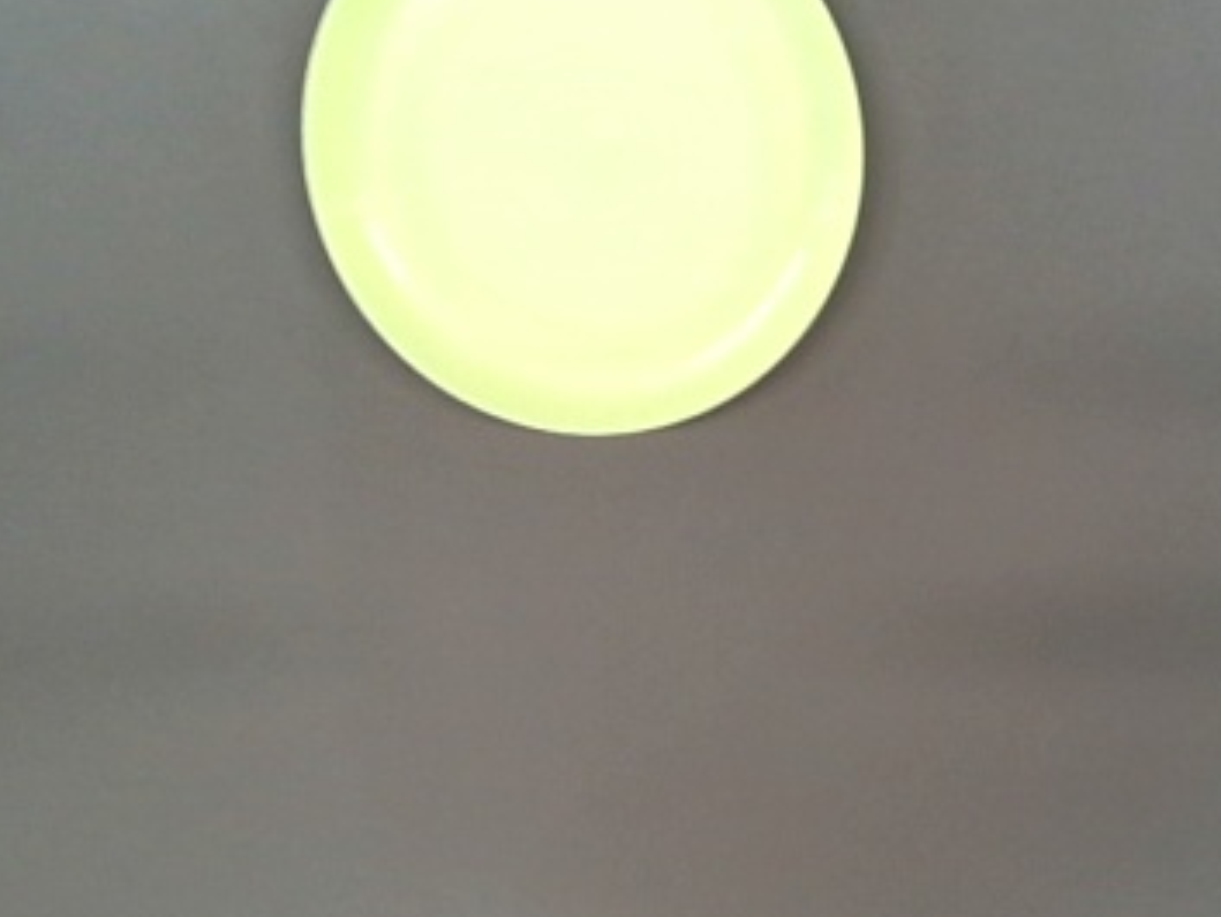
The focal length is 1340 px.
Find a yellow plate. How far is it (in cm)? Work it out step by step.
Position in the image: (582, 115)
Opposite edges: (306, 141), (859, 141)
Apparent size = 859 - 306 = 553 px
Actual size ≈ 18.4 cm
Depth = focal length × actual size / apparent size = 1340 × 18.4 / 553 = 44.6 cm
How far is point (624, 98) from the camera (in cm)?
44.8
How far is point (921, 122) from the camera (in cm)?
45.4
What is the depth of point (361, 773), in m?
0.55
